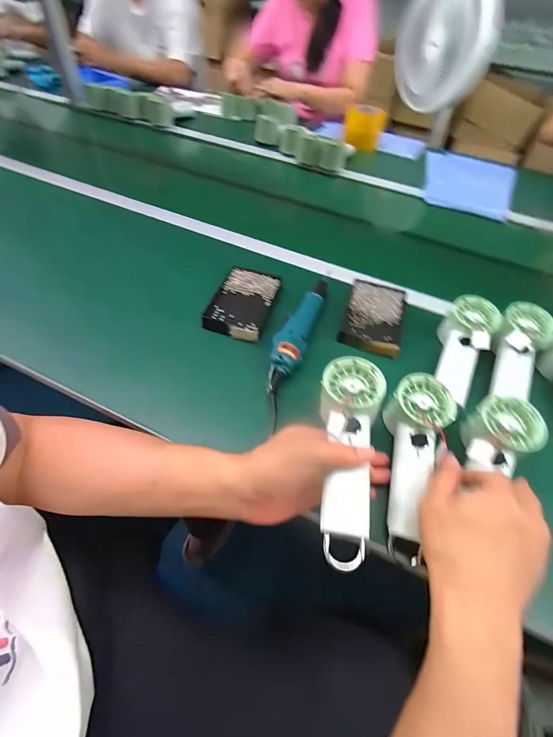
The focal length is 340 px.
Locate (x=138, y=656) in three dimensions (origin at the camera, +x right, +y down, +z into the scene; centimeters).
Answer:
(-18.0, 37.5, 44.3)

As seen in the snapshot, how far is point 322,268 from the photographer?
637mm

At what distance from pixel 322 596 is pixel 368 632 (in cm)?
7.2

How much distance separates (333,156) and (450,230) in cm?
38.2

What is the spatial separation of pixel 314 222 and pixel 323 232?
0.130ft

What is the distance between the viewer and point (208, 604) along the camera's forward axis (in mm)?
491

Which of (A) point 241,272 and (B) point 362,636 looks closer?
(B) point 362,636

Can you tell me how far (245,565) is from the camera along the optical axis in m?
0.52

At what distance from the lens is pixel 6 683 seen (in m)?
0.22

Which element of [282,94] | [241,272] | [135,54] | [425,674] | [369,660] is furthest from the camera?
[135,54]

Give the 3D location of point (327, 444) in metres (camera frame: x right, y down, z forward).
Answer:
(0.045, 0.068, 0.302)

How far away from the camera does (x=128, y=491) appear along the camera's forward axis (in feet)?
1.07

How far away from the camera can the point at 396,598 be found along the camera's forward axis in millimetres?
471

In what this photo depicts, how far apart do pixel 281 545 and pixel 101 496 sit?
31.4cm

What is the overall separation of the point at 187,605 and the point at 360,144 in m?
1.40

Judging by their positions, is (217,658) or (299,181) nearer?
(217,658)

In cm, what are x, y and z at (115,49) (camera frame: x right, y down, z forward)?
(-70.3, -139.3, 148.7)

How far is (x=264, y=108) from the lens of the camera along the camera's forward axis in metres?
1.22

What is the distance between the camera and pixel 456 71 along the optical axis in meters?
1.10

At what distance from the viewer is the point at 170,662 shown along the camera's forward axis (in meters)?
0.44

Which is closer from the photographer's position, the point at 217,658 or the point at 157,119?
the point at 217,658

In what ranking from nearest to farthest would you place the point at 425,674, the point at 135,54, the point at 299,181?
the point at 425,674, the point at 299,181, the point at 135,54

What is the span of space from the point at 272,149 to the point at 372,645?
1175 mm
